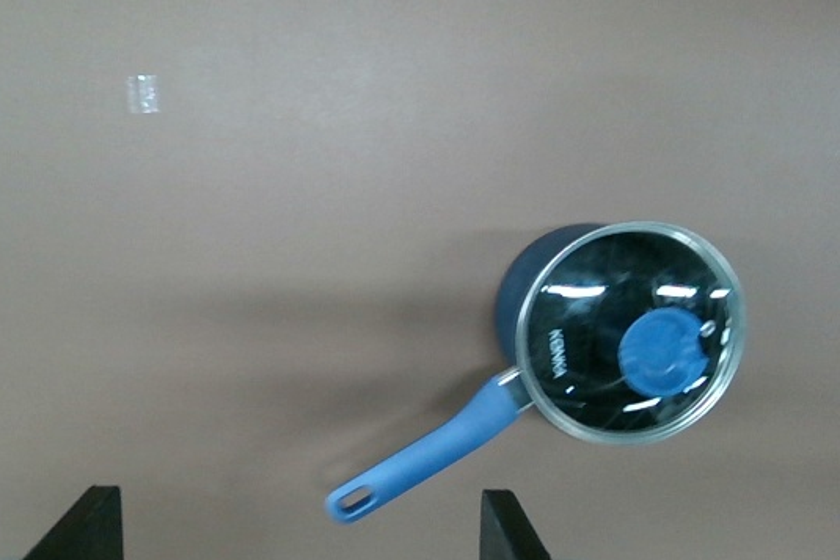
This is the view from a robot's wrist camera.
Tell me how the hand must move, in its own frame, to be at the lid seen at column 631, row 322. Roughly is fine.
0.22 meters right, 0.00 meters up, 0.28 meters forward
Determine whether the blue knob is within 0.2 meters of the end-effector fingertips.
no
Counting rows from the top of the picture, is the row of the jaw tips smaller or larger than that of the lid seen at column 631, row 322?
larger
